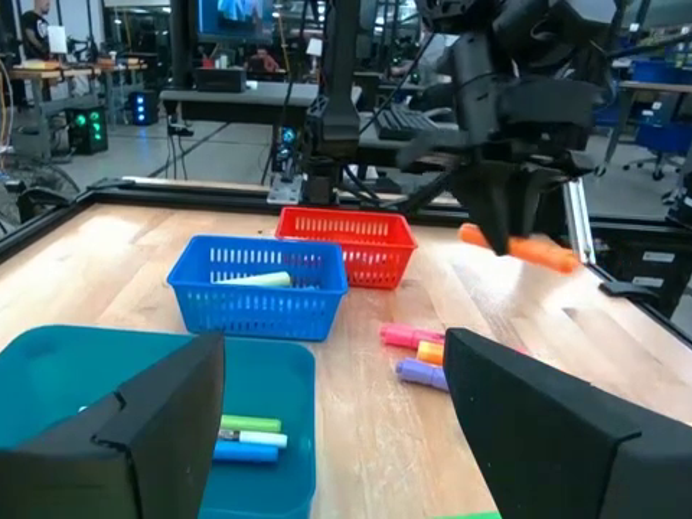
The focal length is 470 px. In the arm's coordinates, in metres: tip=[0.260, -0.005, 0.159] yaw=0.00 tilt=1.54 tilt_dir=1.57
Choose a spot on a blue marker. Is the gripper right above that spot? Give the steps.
Blue marker: pixel (231, 451)
Where the gripper would land: below the picture
Error right in the picture: about -0.036 m
Error up in the picture: about 0.121 m
Picture right, in the arm's axes = (cos(yaw), sin(yaw)) = (cos(0.00), sin(0.00)) = (1.000, 0.000)
Picture up, in the arm's axes = (-sin(yaw), cos(yaw)) = (0.000, 1.000)
Move = error right * picture right + error up * picture up = -0.036 * (1.000, 0.000) + 0.121 * (0.000, 1.000) = (-0.036, 0.121) m
Goal = tip + move = (0.260, -0.005) + (-0.036, 0.121) = (0.224, 0.116) m
Length of the move = sqrt((-0.036)^2 + 0.121^2) = 0.126 m
Lined up (within 0.02 m)? 0.126 >= 0.02, so no
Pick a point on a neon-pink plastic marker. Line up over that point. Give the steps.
Neon-pink plastic marker: pixel (401, 336)
Where the gripper would land: below the picture
Error right in the picture: about 0.099 m
Error up in the picture: about 0.268 m
Picture right, in the arm's axes = (cos(yaw), sin(yaw)) = (cos(0.00), sin(0.00)) = (1.000, 0.000)
Picture up, in the arm's axes = (-sin(yaw), cos(yaw)) = (0.000, 1.000)
Move = error right * picture right + error up * picture up = 0.099 * (1.000, 0.000) + 0.268 * (0.000, 1.000) = (0.099, 0.268) m
Goal = tip + move = (0.260, -0.005) + (0.099, 0.268) = (0.359, 0.263) m
Length of the move = sqrt(0.099^2 + 0.268^2) = 0.286 m
Lined up before moving (within 0.02 m)? 0.286 >= 0.02, so no
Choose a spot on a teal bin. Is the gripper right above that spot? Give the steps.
Teal bin: pixel (61, 365)
Where the gripper would land: below the picture
Error right in the picture: about -0.152 m
Error up in the picture: about 0.161 m
Picture right, in the arm's axes = (cos(yaw), sin(yaw)) = (cos(0.00), sin(0.00)) = (1.000, 0.000)
Picture up, in the arm's axes = (-sin(yaw), cos(yaw)) = (0.000, 1.000)
Move = error right * picture right + error up * picture up = -0.152 * (1.000, 0.000) + 0.161 * (0.000, 1.000) = (-0.152, 0.161) m
Goal = tip + move = (0.260, -0.005) + (-0.152, 0.161) = (0.108, 0.156) m
Length of the move = sqrt((-0.152)^2 + 0.161^2) = 0.221 m
Lined up (within 0.02 m)? 0.221 >= 0.02, so no
